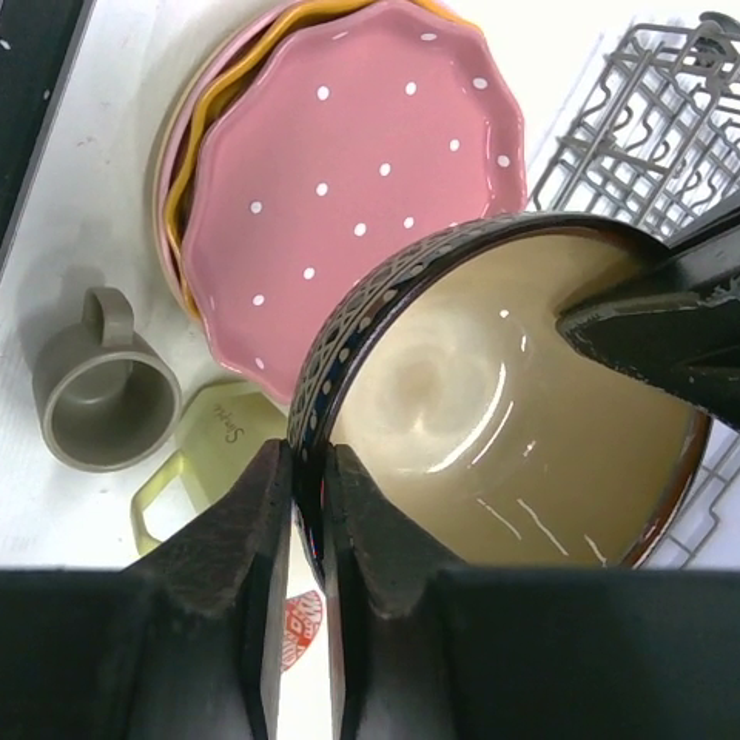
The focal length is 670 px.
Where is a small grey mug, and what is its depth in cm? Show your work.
Position in the image: (108, 396)
Endpoints: (62, 331), (140, 458)
Size in pixels = sqrt((140 - 62)^2 + (458 - 331)^2) = 149 px
True size ≈ 7.4 cm
Distance = focal length * true size / size in pixels = 670 * 7.4 / 149 = 33.3 cm
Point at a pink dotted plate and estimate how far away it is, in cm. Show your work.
Position in the image: (363, 153)
Endpoints: (194, 295), (489, 54)
Size in pixels = sqrt((489 - 194)^2 + (295 - 54)^2) = 381 px
True size ≈ 18.0 cm
Distance = focal length * true size / size in pixels = 670 * 18.0 / 381 = 31.7 cm
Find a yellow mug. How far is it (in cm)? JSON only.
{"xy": [230, 420], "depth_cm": 36.2}
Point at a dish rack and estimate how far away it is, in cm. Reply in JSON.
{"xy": [666, 111], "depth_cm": 47.5}
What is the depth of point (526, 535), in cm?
19.1
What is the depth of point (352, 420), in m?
0.186
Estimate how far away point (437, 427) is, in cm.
19.9
